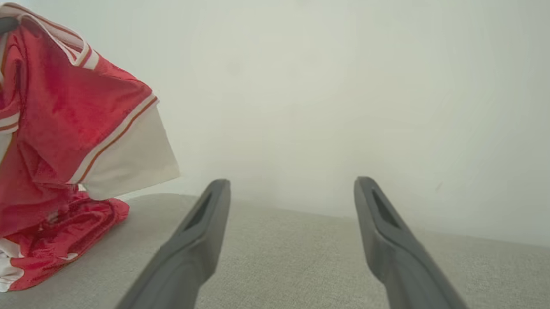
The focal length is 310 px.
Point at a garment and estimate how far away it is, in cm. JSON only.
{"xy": [57, 114], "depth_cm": 32.0}
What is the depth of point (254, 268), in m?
0.349
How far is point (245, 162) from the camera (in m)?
0.713
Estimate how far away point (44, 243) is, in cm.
43.0
